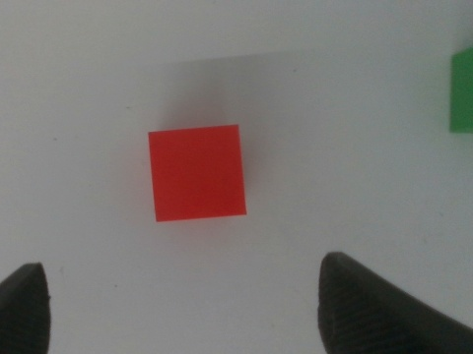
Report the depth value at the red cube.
0.239 meters
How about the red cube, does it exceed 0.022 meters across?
yes
